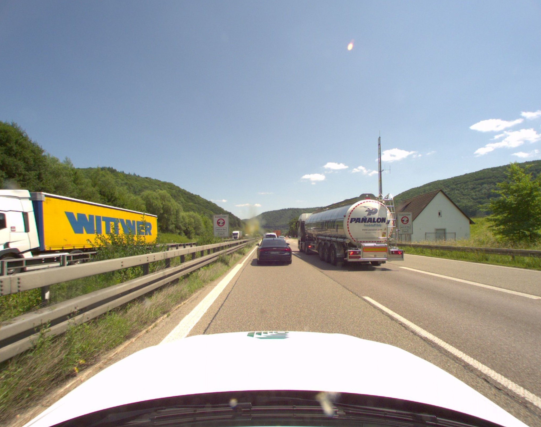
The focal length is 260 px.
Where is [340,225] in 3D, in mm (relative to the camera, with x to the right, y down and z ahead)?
(3220, 568, 12040)

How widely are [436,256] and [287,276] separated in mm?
12774

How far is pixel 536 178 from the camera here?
661 inches

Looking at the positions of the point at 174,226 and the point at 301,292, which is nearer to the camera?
the point at 301,292

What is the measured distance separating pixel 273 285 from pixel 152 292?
3.46 m

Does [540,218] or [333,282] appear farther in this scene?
[540,218]

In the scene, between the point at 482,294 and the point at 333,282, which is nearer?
the point at 482,294

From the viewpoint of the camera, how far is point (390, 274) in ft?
32.1

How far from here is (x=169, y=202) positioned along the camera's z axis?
2581 inches

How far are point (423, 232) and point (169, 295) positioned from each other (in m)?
33.7

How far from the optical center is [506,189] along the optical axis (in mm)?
18641

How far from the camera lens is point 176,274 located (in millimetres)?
6601

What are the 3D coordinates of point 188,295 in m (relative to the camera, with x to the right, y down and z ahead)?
(-2.07, 2.04, 6.21)

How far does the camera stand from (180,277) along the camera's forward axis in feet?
22.3

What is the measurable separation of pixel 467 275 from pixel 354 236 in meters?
4.14

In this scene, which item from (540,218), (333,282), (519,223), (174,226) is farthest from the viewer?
(174,226)

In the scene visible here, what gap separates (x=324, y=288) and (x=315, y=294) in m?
0.89

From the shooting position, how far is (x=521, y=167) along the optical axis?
1829cm

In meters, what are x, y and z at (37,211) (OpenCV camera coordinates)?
(-11.45, -0.09, 12.38)

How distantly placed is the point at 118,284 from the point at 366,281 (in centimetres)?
706

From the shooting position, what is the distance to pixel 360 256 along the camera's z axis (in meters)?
10.6

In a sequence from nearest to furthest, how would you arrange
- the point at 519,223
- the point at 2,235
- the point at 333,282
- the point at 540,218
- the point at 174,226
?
the point at 333,282 → the point at 2,235 → the point at 540,218 → the point at 519,223 → the point at 174,226

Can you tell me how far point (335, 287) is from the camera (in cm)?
736
